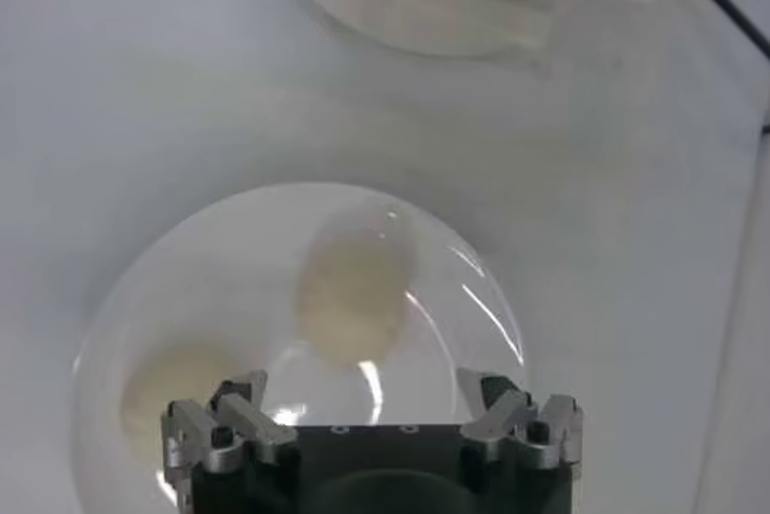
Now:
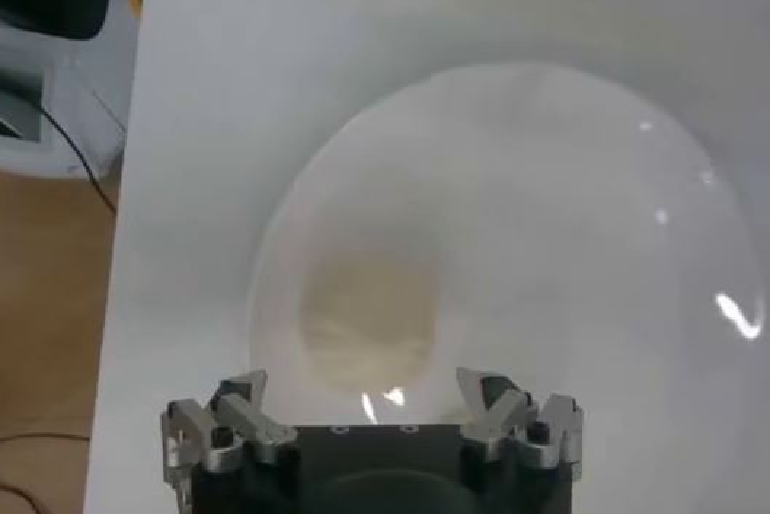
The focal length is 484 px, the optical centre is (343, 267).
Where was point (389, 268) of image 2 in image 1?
[209, 357]
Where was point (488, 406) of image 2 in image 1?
on the gripper
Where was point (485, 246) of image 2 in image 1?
[298, 336]
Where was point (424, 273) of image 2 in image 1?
[242, 360]
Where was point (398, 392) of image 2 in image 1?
hidden
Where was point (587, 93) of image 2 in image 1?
[382, 208]
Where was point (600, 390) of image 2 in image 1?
hidden
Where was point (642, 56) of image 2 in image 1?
[437, 171]
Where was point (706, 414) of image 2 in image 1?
hidden
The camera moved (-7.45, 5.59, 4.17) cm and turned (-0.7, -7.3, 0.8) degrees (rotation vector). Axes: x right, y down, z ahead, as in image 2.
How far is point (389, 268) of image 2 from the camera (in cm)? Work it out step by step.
In image 1: (209, 357)
Lens distortion: small
Corrected for the turn = (209, 357) rotated by (0.7, 7.3, -0.8) degrees = (275, 350)
Shift in x = 275 - 389 = -114 px
Pixels from centre = 275 - 343 = -68 px
Depth = (focal length × move right - pixels from centre × move ahead) / shift = (484 × (-7.45) - (-68) × 4.17) / (-114) = (-3605.8 - (-283.56)) / (-114) = -3322.24 / (-114) = 29.1 cm
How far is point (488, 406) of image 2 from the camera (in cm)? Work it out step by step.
In image 1: it moves with the camera, so can't triangulate
Estimated depth ≈ 17.3 cm
